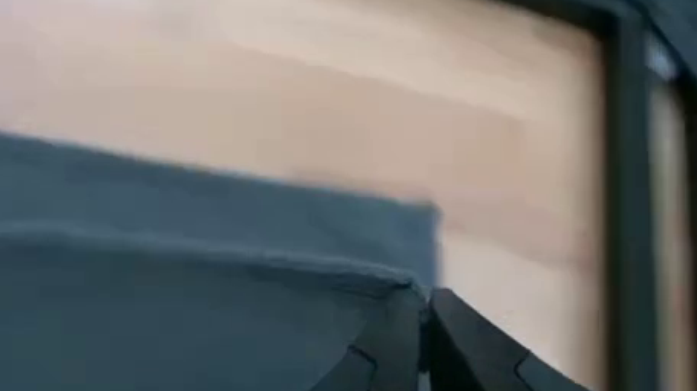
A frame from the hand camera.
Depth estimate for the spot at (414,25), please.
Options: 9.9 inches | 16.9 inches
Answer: 9.9 inches
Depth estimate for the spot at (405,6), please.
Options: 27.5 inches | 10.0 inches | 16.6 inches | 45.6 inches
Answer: 10.0 inches
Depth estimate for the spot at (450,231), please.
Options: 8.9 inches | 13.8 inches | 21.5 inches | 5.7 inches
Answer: 8.9 inches
